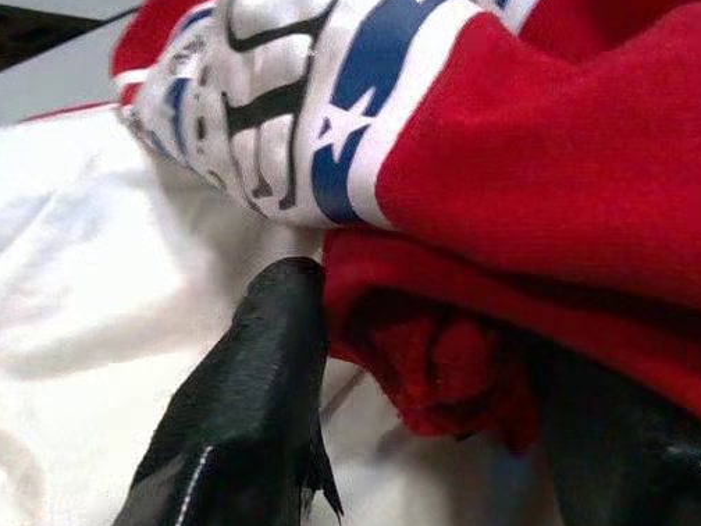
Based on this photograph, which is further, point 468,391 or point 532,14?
point 532,14

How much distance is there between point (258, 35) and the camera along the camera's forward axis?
0.10 meters

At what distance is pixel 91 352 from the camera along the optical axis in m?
0.15

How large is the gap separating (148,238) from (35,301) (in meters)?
0.03

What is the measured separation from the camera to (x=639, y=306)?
2.38 inches

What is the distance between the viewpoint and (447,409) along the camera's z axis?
9.2 centimetres

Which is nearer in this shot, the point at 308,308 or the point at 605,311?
the point at 605,311

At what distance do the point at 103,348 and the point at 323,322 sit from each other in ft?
0.30

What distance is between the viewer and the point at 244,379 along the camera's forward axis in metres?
0.07

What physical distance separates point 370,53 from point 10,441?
12.8 cm

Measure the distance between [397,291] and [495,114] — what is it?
29mm

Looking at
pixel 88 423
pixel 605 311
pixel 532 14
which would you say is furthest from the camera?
pixel 88 423

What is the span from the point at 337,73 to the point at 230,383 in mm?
49

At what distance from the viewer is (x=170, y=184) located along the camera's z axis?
0.599 ft

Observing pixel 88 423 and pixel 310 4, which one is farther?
pixel 88 423

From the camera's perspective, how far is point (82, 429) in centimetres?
14.0

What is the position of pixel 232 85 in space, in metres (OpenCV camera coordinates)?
(-0.023, -0.034, 0.110)

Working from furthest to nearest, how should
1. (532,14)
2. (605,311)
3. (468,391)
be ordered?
(532,14), (468,391), (605,311)

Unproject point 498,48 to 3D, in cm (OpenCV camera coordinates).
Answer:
(2.0, -2.9, 7.3)

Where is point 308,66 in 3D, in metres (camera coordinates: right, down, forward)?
(-0.007, -0.032, 0.091)

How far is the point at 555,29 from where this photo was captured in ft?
0.36

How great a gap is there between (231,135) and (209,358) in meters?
0.06

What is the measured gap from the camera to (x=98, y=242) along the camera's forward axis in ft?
0.56
